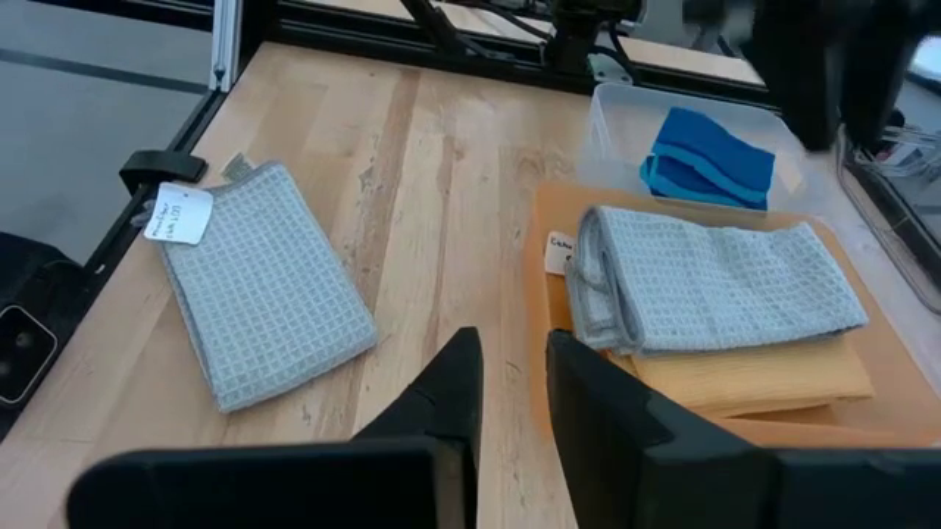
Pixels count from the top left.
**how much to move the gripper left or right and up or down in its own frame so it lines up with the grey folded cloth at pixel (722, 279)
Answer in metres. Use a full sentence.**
To center the grey folded cloth at pixel (722, 279) on the tool axis, the gripper moves 0.159 m right and 0.070 m down.

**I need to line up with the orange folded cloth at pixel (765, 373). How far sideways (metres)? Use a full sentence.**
The arm's lateral step to align the jaws with the orange folded cloth at pixel (765, 373) is 0.181 m right.

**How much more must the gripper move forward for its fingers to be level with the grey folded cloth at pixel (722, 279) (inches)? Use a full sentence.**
In the pointing direction, the distance still to close between the jaws and the grey folded cloth at pixel (722, 279) is 8.2 in.

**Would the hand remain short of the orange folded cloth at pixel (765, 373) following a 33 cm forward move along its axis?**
no

